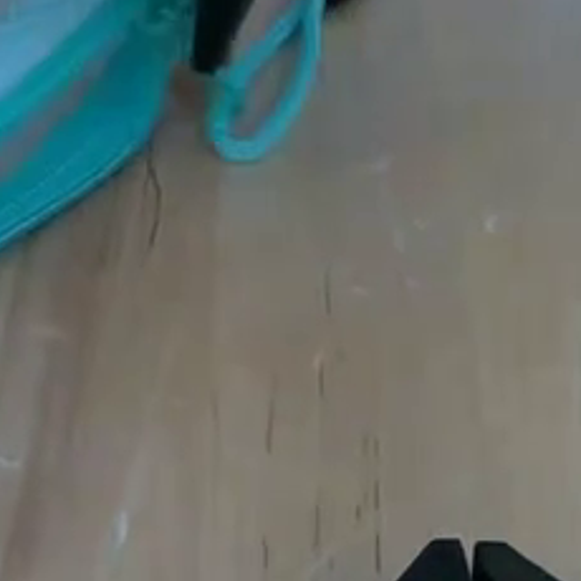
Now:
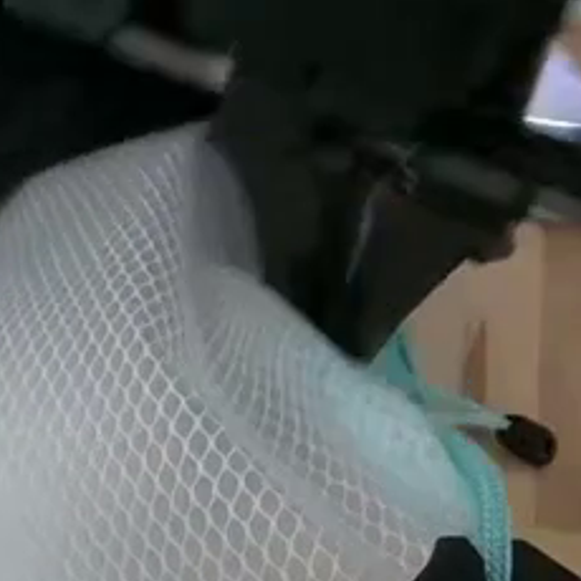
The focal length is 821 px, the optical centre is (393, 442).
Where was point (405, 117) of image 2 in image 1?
moved
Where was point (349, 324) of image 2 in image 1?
out of view
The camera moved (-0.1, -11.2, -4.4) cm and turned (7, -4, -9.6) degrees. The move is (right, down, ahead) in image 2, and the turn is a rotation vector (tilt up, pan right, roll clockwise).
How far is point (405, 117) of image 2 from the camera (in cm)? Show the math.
Match in image 1: it moved, so can't triangulate
Estimated depth: about 14.4 cm
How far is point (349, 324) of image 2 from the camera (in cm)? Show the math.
Match in image 1: out of view, so can't triangulate
Estimated depth: about 21.1 cm
